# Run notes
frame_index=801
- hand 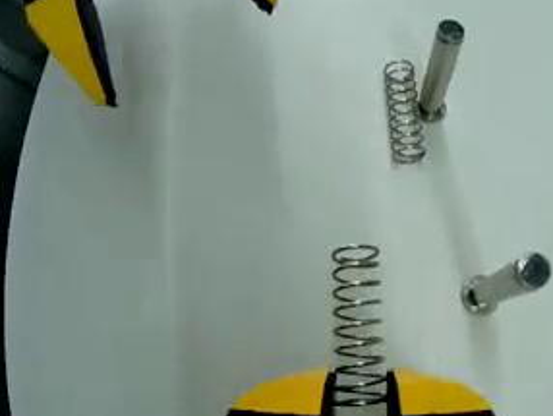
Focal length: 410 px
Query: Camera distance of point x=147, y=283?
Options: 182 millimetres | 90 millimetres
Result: 182 millimetres
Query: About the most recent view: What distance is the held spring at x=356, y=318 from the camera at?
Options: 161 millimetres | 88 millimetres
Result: 161 millimetres
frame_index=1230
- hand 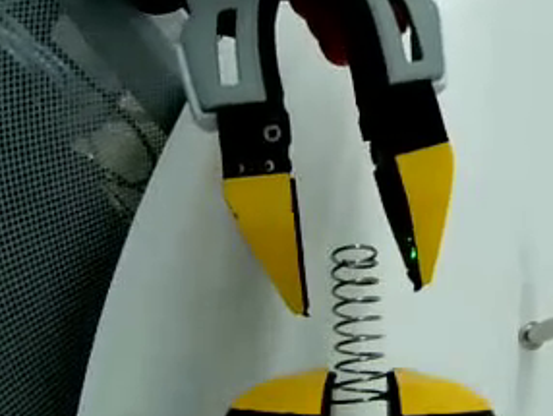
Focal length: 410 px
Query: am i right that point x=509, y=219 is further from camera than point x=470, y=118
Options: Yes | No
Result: No
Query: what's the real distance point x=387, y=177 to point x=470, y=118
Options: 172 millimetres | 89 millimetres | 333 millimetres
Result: 172 millimetres
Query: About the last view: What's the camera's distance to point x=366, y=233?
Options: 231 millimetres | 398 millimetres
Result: 231 millimetres
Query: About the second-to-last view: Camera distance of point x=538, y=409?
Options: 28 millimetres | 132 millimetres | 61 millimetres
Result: 132 millimetres
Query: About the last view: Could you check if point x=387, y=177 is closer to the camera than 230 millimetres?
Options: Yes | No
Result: Yes
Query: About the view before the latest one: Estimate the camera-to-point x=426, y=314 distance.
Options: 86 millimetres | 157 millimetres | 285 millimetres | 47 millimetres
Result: 157 millimetres
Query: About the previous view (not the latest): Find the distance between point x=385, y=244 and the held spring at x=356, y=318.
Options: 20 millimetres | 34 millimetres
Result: 34 millimetres
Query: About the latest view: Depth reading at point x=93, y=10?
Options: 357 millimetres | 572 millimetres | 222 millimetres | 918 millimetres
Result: 222 millimetres
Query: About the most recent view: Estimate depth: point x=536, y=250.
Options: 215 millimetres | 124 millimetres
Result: 215 millimetres
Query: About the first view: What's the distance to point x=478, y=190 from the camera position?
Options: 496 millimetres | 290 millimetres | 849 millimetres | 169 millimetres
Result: 169 millimetres
